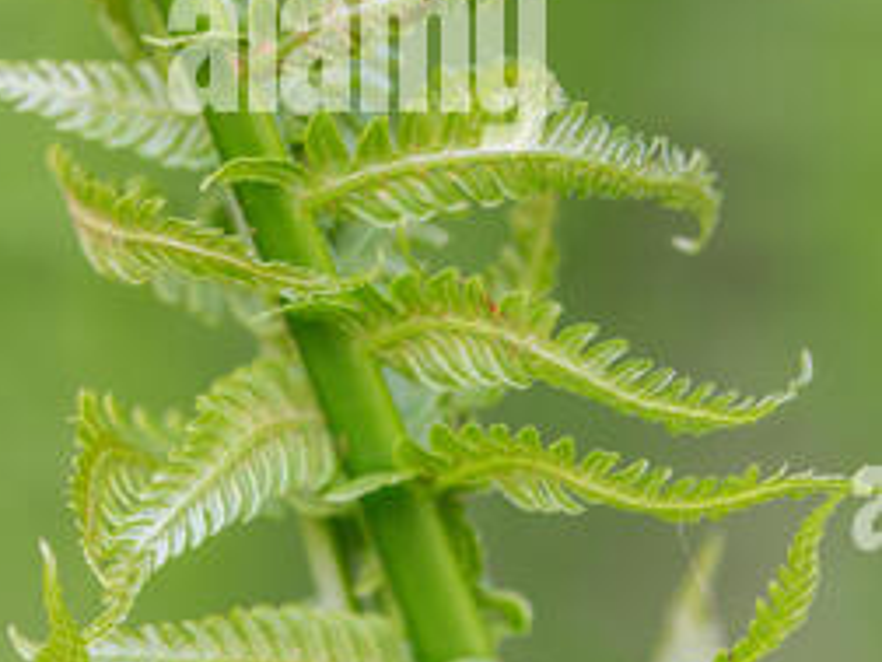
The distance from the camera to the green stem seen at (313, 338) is 25.0 centimetres.
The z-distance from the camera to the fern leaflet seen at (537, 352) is 24.5 centimetres.
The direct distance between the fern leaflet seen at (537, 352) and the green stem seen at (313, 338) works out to 2.0 centimetres.
